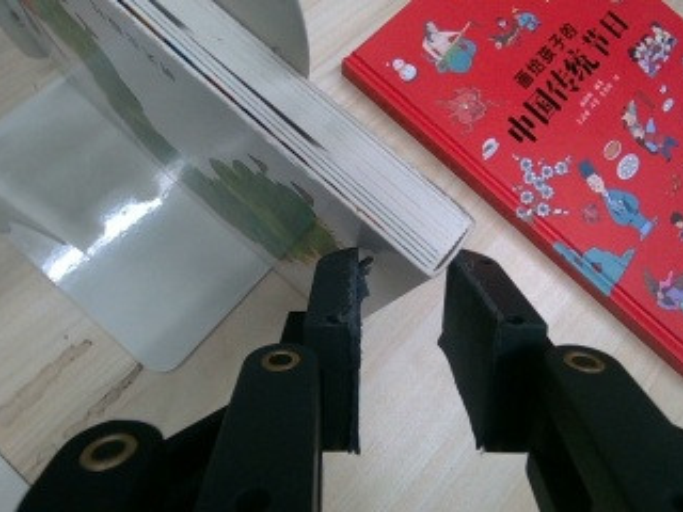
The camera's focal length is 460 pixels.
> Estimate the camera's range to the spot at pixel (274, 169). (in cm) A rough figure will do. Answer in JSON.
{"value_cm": 12}
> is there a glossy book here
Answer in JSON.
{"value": true}
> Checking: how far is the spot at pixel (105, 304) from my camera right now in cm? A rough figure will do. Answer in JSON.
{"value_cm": 20}
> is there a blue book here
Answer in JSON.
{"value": false}
